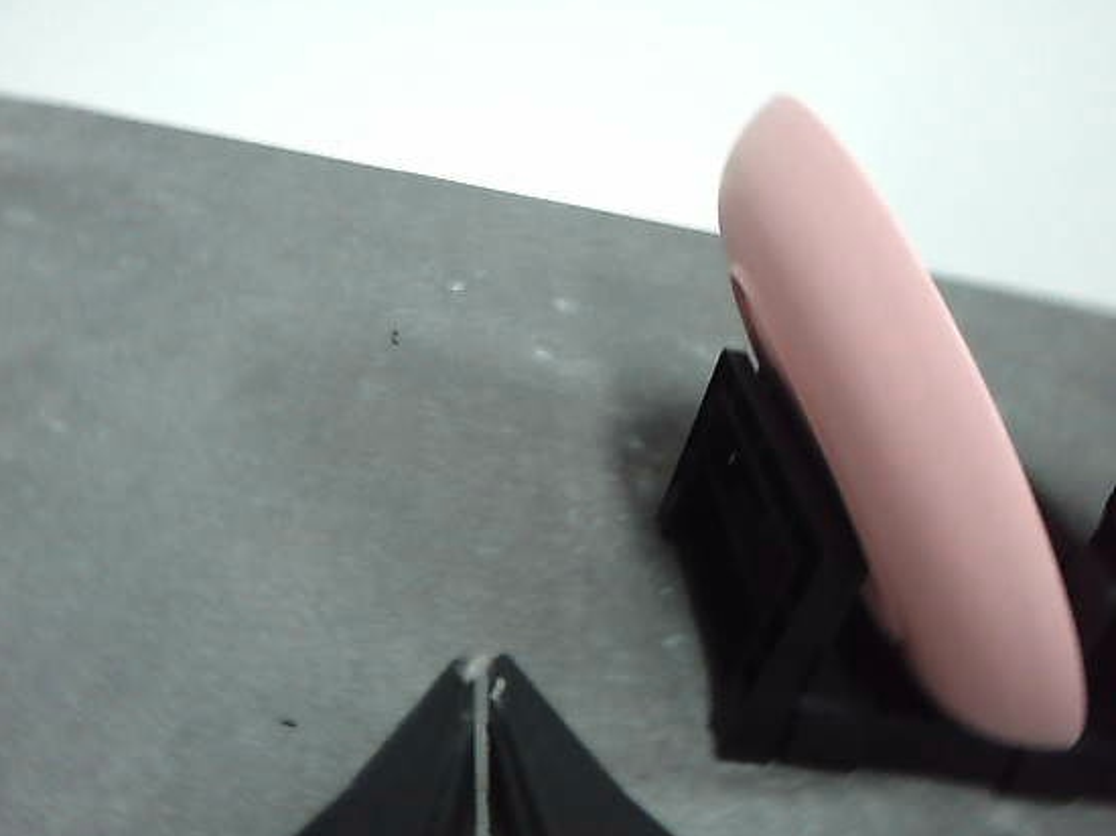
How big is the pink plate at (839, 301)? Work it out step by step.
True size ≈ 17.5 cm
Edges: (759, 113), (1039, 746)
Size in the image = √((1039 - 759)² + (746 - 113)²) = 692 px
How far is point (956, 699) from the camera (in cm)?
22.8
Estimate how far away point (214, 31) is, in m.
0.649
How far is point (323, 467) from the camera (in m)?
0.356
